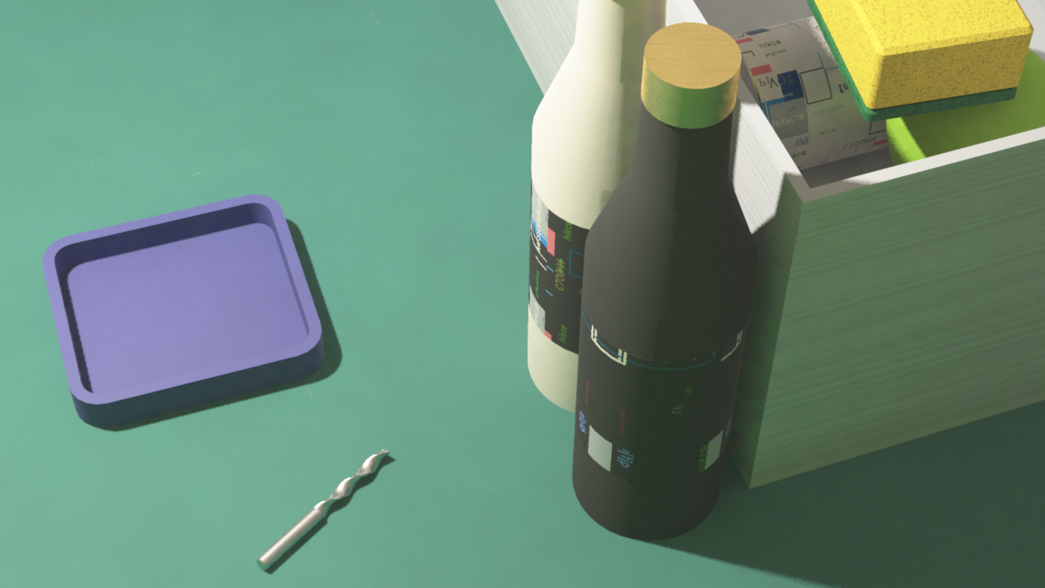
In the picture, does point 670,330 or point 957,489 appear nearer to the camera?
point 670,330

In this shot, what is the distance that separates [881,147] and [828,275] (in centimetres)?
20.7

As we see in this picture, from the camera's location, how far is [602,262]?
2.058 feet

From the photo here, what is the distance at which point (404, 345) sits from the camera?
789 mm

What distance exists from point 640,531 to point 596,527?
0.019m

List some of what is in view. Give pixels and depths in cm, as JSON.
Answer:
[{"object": "bottle", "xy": [666, 301], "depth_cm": 61.9}]

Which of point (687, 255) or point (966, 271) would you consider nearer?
point (687, 255)

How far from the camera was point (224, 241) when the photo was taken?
0.822 m

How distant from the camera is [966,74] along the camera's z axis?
2.348ft

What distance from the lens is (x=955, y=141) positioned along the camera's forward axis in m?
0.746

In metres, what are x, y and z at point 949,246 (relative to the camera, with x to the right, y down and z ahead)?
(0.153, -0.017, 0.664)

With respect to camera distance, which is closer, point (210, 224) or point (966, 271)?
point (966, 271)

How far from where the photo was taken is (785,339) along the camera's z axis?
67.2cm

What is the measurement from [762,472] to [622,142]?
0.537 feet

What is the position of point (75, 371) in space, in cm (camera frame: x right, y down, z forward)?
(-18.3, 3.2, 75.8)

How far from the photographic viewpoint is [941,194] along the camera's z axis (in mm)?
638

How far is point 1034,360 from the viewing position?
2.450 ft

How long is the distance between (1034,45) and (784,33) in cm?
16.5
